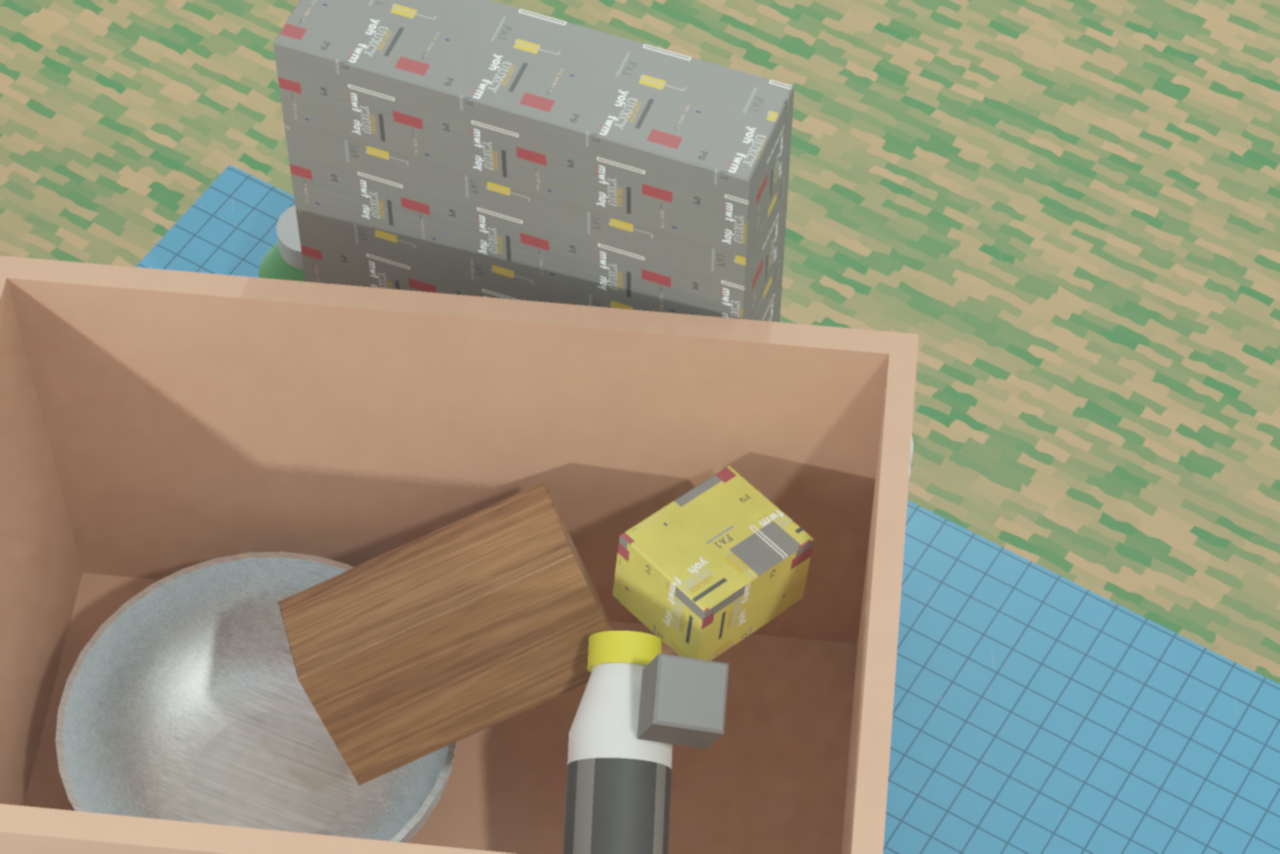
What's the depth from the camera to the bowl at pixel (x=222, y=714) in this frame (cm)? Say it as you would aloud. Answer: one hundred thirty-nine centimetres
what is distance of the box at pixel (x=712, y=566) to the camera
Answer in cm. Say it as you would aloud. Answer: one hundred twenty-six centimetres
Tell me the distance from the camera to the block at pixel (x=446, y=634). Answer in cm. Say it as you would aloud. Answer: one hundred twenty-seven centimetres
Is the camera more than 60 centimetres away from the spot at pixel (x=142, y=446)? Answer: yes
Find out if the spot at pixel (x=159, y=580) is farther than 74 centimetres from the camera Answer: yes
